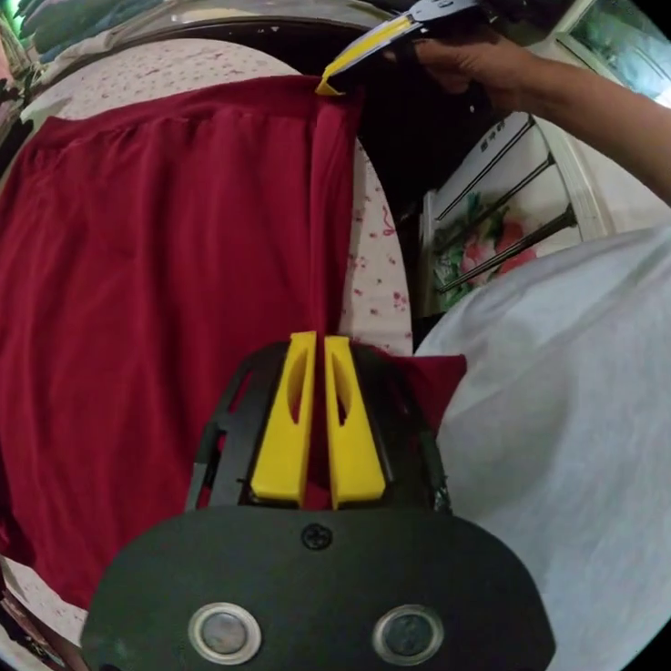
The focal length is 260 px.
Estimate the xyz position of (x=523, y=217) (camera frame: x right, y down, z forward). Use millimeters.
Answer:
(506, -312, 535)

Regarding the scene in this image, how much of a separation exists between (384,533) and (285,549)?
22 mm

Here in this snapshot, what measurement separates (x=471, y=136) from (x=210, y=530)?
116.6cm

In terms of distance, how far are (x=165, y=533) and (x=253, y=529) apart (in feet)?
0.073

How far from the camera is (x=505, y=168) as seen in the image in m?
0.598

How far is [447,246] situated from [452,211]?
158mm

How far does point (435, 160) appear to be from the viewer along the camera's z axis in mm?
897

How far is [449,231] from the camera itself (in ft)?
3.044

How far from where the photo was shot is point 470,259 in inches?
30.38

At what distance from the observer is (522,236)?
54.3cm

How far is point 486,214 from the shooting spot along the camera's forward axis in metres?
0.697

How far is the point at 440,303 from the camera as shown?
911mm

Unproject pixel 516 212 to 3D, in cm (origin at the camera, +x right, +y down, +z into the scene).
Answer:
(50.7, -33.8, 56.3)

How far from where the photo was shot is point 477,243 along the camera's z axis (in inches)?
29.12

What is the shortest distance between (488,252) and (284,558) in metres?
0.850

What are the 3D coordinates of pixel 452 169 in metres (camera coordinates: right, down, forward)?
(0.525, -0.728, 0.934)

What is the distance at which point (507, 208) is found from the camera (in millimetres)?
600
